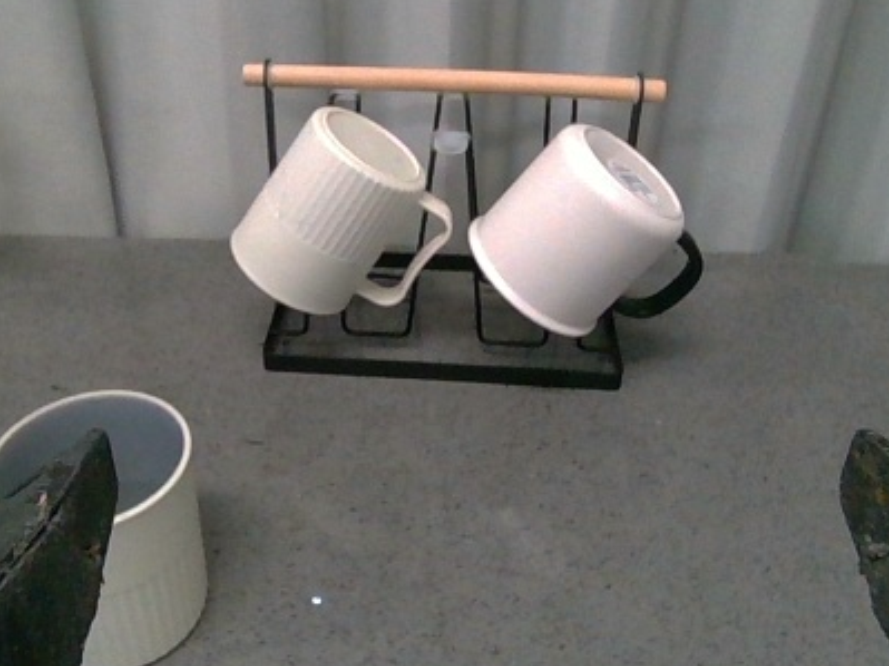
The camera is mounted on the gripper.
Would the gripper still be short of the cup at 346,188 after advancing 22 cm in the direction it points? Return JSON.
Answer:
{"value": true}
Give the horizontal offset in the image from the fingertips to the cup at 346,188. Measure in centimetres. A rough figure will do. Return JSON. Positive means left.
Answer:
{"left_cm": 3}
